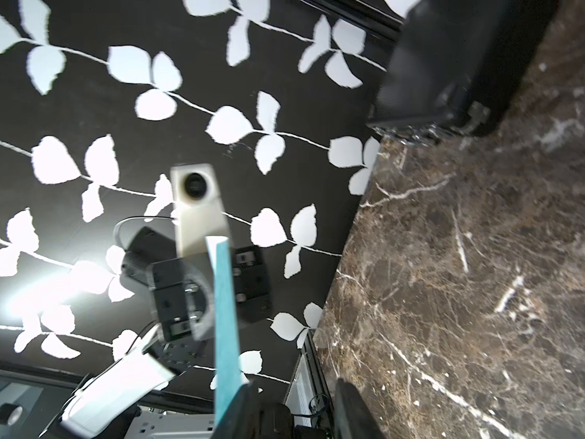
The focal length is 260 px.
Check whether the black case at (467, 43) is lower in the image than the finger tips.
No.
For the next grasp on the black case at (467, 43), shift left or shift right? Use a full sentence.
Relative to the gripper, the black case at (467, 43) is on the right.
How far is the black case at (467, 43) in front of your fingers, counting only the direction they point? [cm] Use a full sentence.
The black case at (467, 43) lies ahead of the gripper tips, along the gripper axis, by 29.8 centimeters.
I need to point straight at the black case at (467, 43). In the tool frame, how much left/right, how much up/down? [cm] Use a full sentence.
Move the gripper 19.4 centimeters to the right and 14.3 centimeters up.
